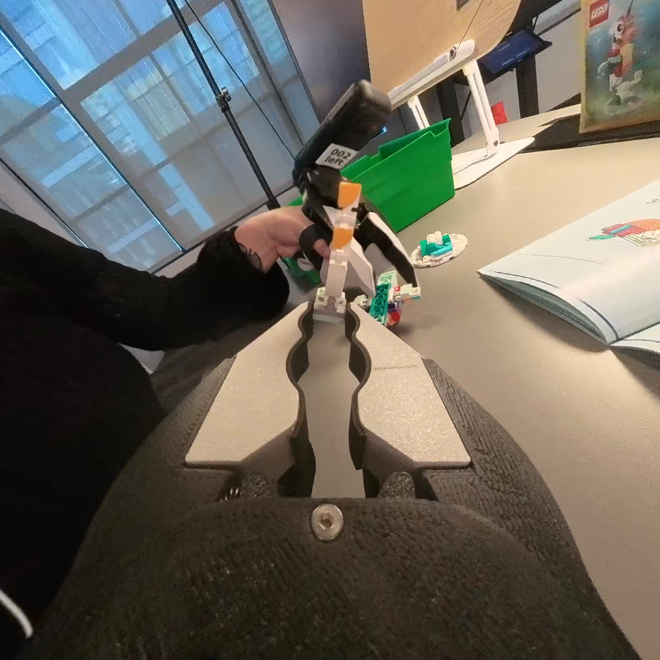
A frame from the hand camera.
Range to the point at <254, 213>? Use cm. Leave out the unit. 275.2
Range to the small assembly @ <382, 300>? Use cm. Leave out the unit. 25.2
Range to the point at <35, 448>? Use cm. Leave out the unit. 20.3
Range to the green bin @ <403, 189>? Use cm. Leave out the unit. 39.7
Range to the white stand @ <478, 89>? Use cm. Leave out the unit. 42.8
